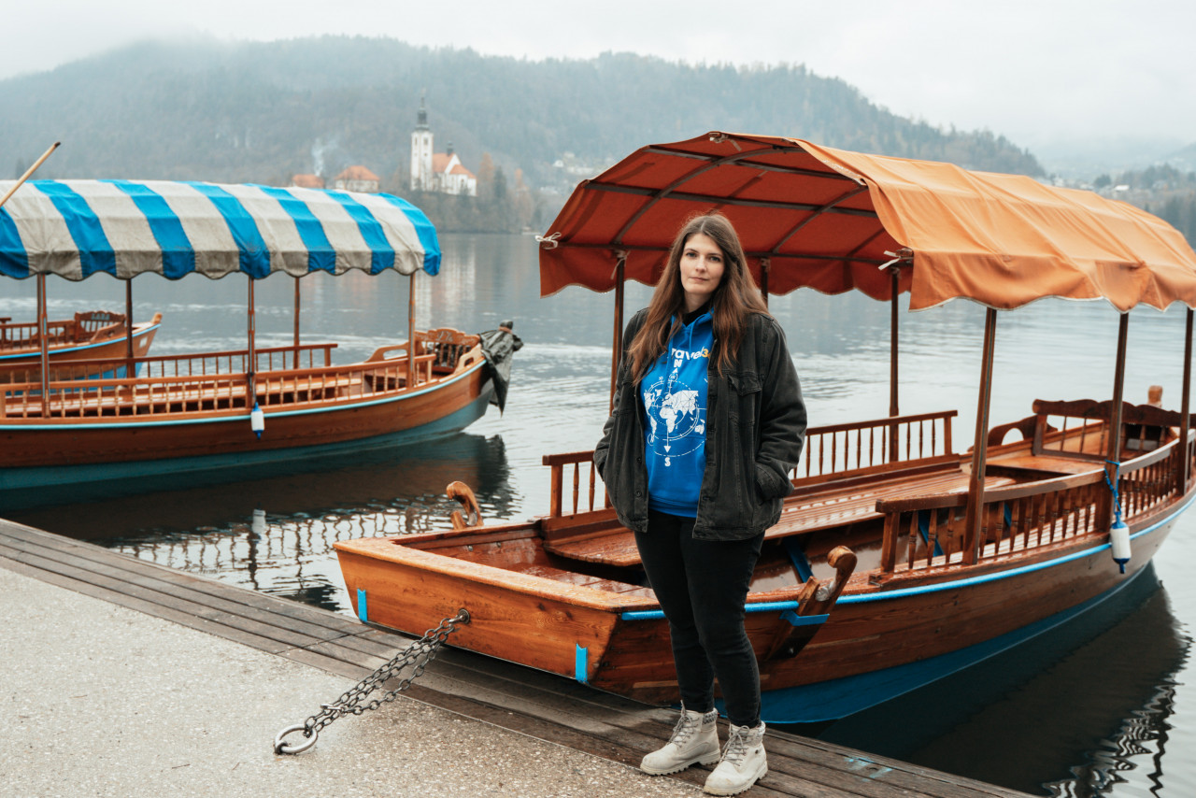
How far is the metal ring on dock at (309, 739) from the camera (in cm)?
407.0
